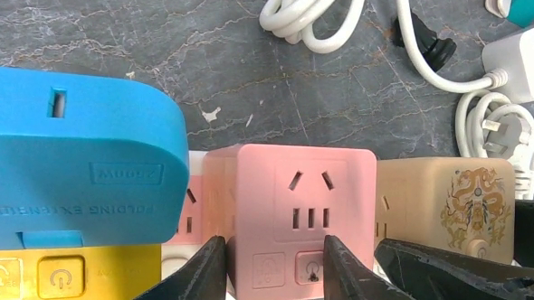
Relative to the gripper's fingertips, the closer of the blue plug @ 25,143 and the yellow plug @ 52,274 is the yellow plug.
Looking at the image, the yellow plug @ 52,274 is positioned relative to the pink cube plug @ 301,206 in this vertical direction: down.
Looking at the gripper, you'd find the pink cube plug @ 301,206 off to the right in this shot.
